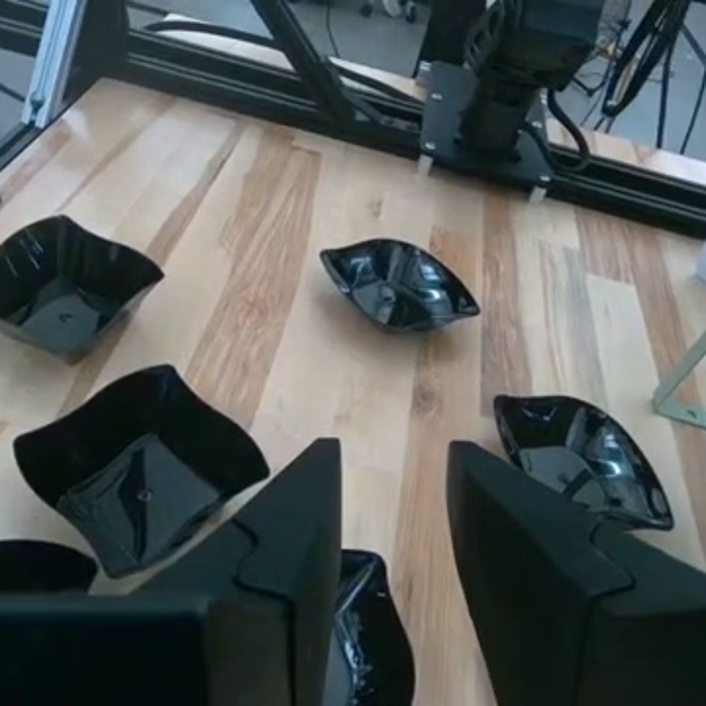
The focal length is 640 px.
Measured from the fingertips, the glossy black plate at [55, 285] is 34 cm away.
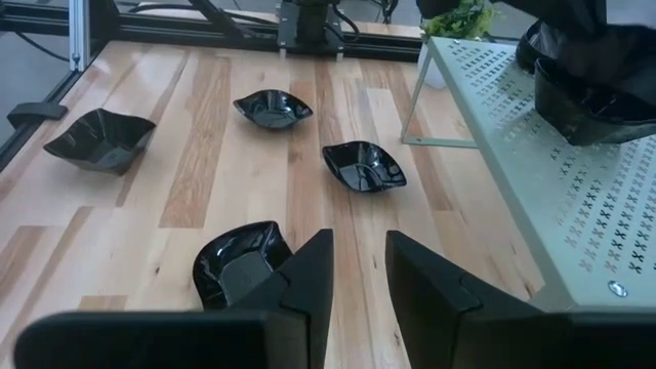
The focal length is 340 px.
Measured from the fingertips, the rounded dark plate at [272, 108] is 40 cm away.
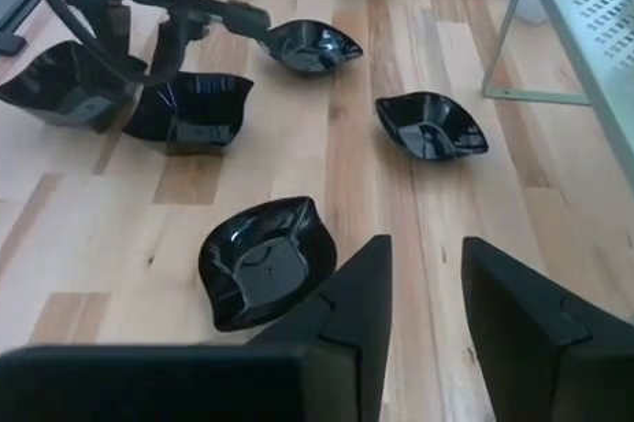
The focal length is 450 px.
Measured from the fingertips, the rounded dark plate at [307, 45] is 40 cm away.
